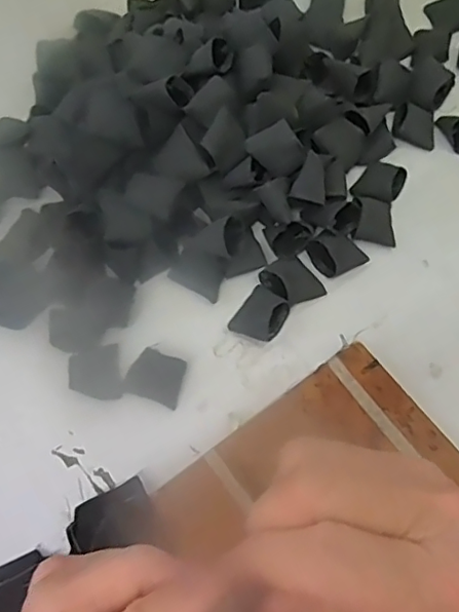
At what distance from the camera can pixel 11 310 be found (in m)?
0.44

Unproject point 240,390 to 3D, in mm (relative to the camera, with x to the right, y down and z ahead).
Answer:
(9, 62, 419)

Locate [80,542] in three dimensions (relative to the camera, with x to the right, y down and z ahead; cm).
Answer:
(-9.1, 14.5, 35.1)

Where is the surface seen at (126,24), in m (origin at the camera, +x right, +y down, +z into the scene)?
(-0.093, -0.257, 0.530)

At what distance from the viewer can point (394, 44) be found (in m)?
0.52

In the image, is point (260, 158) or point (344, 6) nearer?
point (260, 158)

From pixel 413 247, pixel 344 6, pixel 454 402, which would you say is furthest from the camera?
pixel 344 6

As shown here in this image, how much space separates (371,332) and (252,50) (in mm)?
243

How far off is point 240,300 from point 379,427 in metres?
0.14

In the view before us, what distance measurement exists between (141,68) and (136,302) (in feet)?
0.62

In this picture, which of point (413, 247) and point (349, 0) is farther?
point (349, 0)

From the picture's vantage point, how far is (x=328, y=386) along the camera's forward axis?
0.40 metres

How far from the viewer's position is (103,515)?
14.32 inches

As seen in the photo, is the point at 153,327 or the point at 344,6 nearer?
the point at 153,327

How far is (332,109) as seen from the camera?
47.3 cm

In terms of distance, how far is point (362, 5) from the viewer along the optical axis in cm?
57.1

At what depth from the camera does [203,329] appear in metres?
0.44

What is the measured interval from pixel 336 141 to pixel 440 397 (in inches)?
8.74

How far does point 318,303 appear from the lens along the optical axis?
442 millimetres

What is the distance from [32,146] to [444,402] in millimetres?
388

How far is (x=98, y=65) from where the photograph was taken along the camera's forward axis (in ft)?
1.63

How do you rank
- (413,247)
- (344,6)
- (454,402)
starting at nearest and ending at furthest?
(454,402) < (413,247) < (344,6)

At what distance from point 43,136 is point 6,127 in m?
0.03
